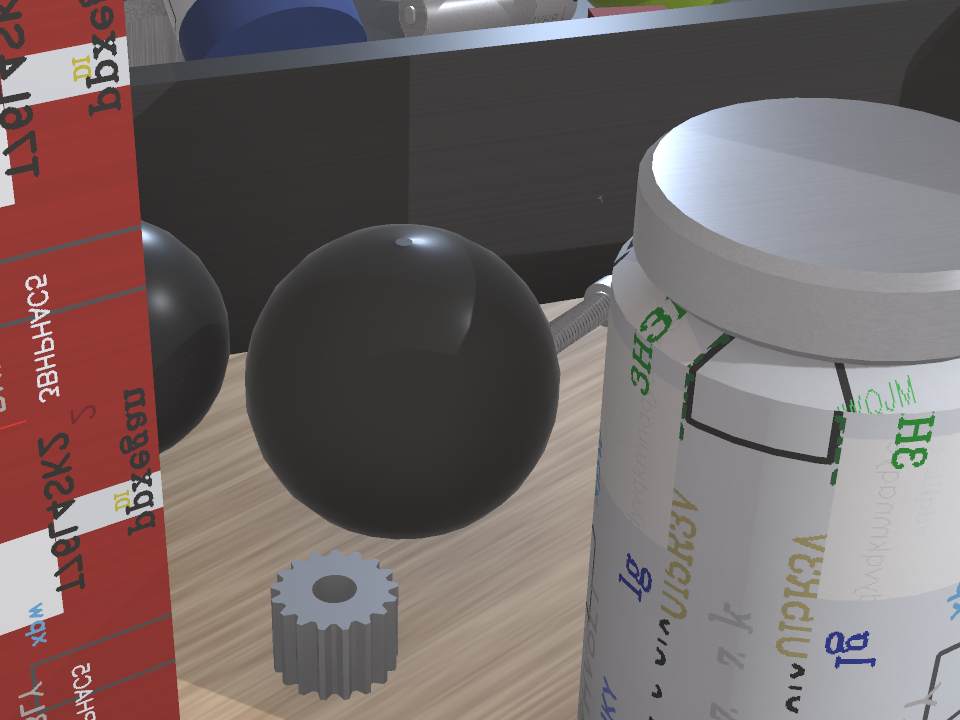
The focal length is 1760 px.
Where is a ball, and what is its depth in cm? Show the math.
Position in the image: (402, 381)
Edges: (245, 381), (559, 381)
Span in the image = 559 - 245 = 314 px
True span ~ 6.5 cm
Distance = focal length * true span / span in the image = 1760 * 6.5 / 314 = 36.4 cm
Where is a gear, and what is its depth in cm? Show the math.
Position in the image: (334, 624)
Edges: (334, 550), (334, 693)
Span in the image = 693 - 550 = 143 px
True span ~ 2.8 cm
Distance = focal length * true span / span in the image = 1760 * 2.8 / 143 = 34.5 cm
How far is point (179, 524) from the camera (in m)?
0.385
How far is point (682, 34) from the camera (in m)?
0.446
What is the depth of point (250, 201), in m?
0.426
